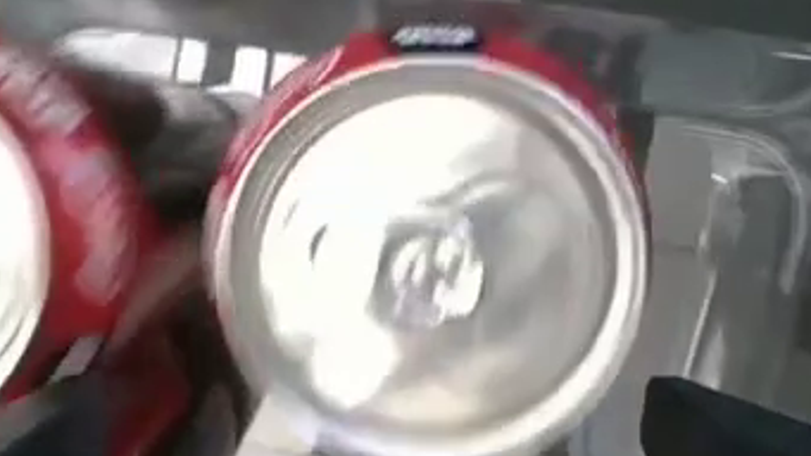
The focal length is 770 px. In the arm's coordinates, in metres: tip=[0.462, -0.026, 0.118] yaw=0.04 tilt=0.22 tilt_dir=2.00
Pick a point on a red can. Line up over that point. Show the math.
Red can: pixel (429, 271)
Going straight down, the gripper lands at: (389, 411)
Error right in the image ≈ 0.005 m
Error up in the image ≈ 0.022 m
Image right, in the arm's axes = (cos(yaw), sin(yaw)) = (cos(0.04), sin(0.04)) = (0.999, 0.040)
Image up, in the arm's axes = (-sin(yaw), cos(yaw)) = (-0.040, 0.999)
Move = error right × image right + error up × image up = 0.005 × (0.999, 0.040) + 0.022 × (-0.040, 0.999) = (0.004, 0.022) m
Target = tip + move = (0.462, -0.026) + (0.004, 0.022) = (0.466, -0.004) m
Length of the move = √(0.004² + 0.022²) = 0.022 m
Lined up before moving (within 0.02 m)? 0.022 ≥ 0.02, so no
